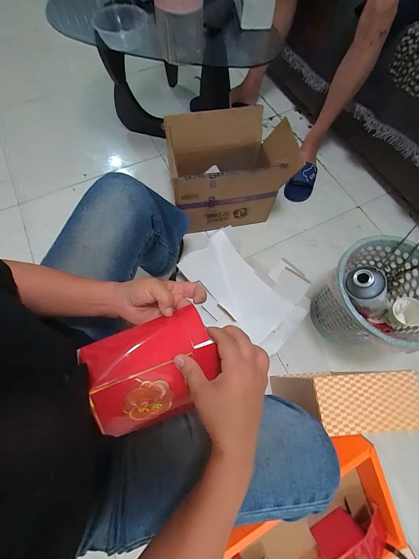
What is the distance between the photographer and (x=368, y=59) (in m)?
0.748

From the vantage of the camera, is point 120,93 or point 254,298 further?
point 120,93

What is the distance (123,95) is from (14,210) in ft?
1.998

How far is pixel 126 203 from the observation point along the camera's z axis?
17.93 inches

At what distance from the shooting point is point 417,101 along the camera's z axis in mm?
742

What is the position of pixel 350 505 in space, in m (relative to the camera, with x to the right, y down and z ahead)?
(0.336, 0.541, 0.604)

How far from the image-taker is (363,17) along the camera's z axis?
0.675 m

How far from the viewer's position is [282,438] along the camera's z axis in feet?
1.115

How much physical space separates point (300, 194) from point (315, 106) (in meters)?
0.412

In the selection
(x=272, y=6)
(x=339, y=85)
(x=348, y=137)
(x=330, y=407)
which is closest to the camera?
(x=330, y=407)

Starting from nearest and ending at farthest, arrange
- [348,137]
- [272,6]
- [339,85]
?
[272,6], [339,85], [348,137]

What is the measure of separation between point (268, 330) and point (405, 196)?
0.735 metres

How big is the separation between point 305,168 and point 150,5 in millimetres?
655

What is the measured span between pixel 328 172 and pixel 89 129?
3.281 feet

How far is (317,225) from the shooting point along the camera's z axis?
0.955 m

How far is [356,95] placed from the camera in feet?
2.796

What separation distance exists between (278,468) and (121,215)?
45.4 centimetres

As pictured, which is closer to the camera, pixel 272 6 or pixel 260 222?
pixel 272 6

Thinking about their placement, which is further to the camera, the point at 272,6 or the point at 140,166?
the point at 140,166

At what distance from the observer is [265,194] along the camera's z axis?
0.799 m

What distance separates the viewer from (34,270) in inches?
14.26

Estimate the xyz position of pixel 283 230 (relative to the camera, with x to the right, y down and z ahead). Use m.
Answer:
(0.284, -0.189, 0.965)

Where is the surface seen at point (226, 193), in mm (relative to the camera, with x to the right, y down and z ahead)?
(51, -261, 771)
